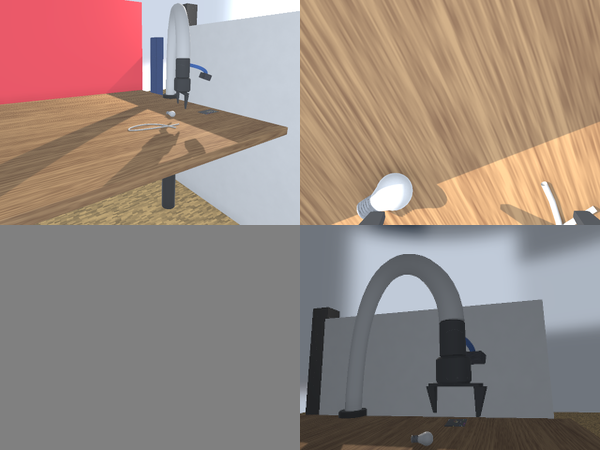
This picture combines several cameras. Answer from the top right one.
fingertip distance (the bulb): 6.8 centimeters
